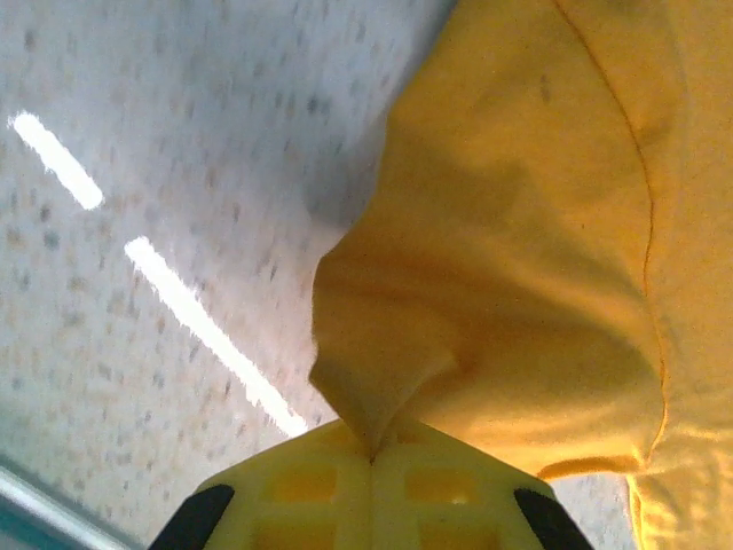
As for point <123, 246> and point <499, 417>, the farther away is point <499, 417>.
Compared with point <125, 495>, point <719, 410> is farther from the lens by 4.4 centimeters.
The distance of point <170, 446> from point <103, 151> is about 9.6 centimeters.
